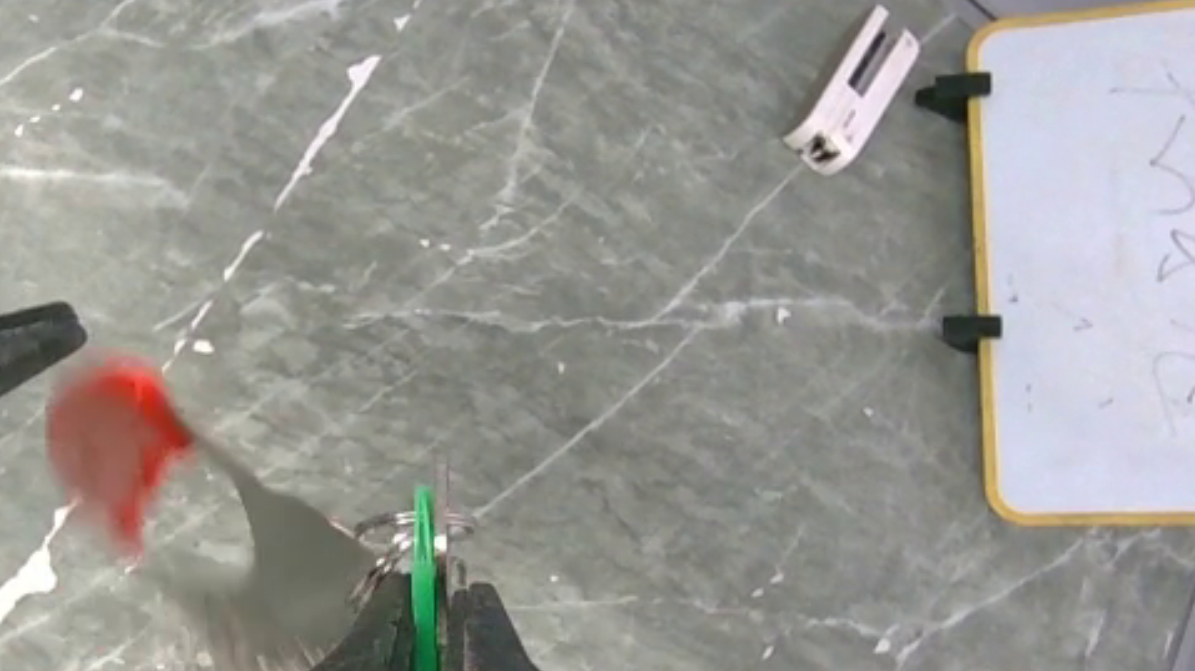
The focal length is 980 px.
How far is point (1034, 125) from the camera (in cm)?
56.7
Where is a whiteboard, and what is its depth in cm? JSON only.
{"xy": [1116, 135], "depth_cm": 55.5}
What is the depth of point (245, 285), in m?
0.461
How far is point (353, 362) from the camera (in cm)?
47.2
